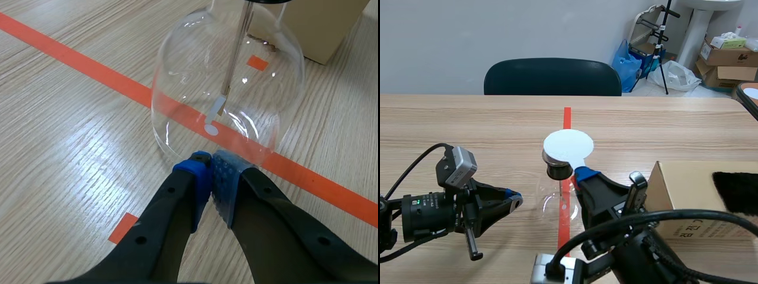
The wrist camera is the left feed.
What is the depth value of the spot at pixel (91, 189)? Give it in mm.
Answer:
Around 171 mm
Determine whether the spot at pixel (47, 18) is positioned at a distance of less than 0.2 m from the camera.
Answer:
Nope
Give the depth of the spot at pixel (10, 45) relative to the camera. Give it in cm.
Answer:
Around 25 cm
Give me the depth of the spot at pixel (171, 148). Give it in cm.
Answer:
Around 20 cm
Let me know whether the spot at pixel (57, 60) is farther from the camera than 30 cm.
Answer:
Nope
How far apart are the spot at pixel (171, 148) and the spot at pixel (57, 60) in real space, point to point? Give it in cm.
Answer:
Around 14 cm
